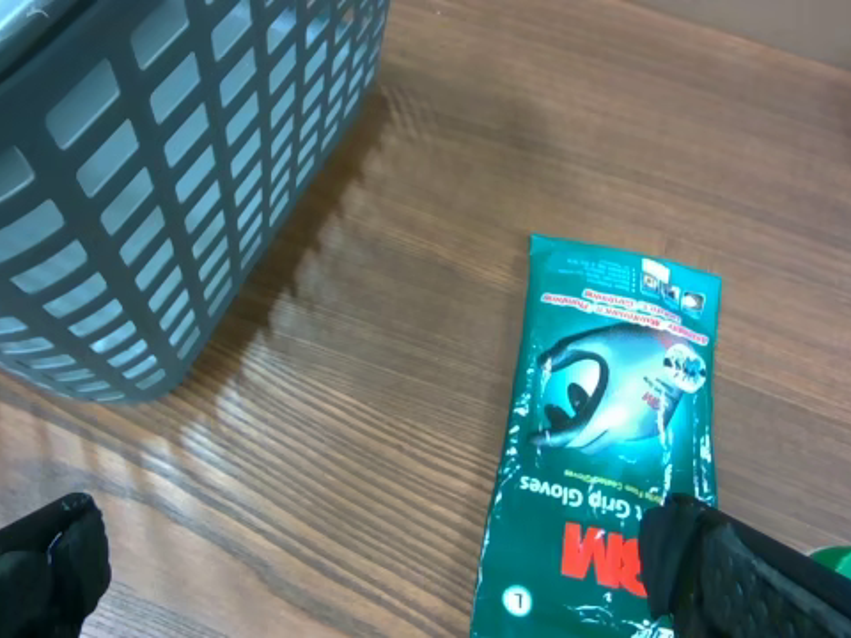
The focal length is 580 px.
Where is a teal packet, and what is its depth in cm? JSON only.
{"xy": [607, 443], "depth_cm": 35.3}
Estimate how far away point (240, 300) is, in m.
0.400
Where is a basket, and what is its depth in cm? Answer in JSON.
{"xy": [64, 171], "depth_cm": 16.4}
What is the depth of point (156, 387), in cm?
32.8
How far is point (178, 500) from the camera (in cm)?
33.9
